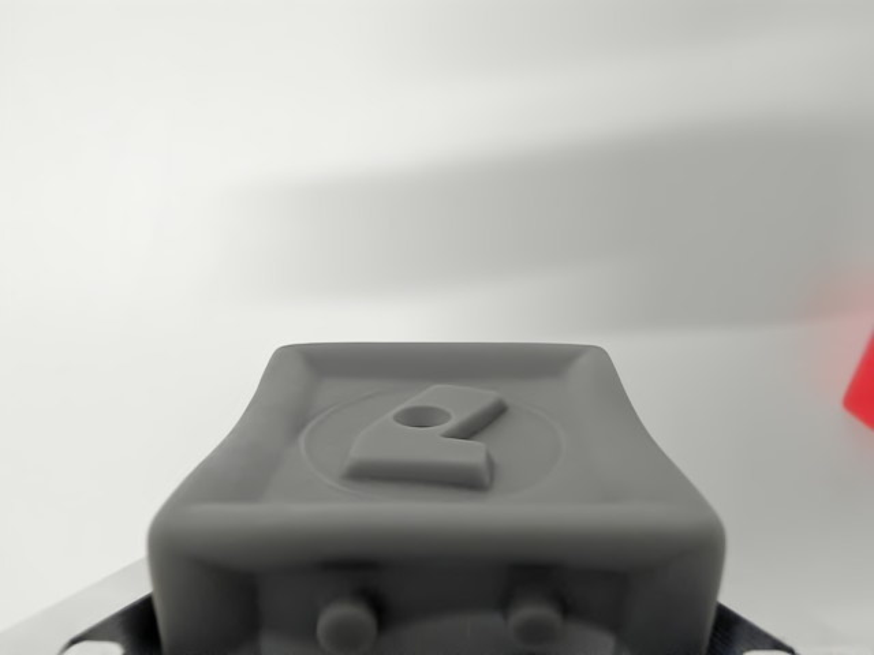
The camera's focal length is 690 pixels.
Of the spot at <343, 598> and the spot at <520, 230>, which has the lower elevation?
The spot at <520, 230>.
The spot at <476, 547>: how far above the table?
Approximately 18.0 centimetres.
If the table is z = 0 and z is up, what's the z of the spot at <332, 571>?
Approximately 18.1 centimetres.
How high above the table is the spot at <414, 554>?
Approximately 18.1 centimetres.
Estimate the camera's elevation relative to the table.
Approximately 24.0 centimetres.
